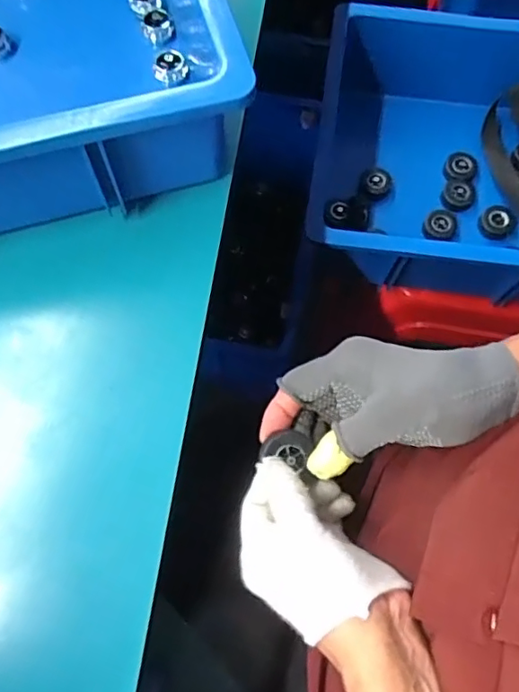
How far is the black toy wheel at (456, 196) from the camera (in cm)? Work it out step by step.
Opposite edges: (440, 196), (475, 196)
True size ≈ 4.2 cm
Size in pixels = 475 - 440 = 35 px
Focal length ≈ 550 px
Depth = focal length * true size / size in pixels = 550 * 4.2 / 35 = 66.0 cm
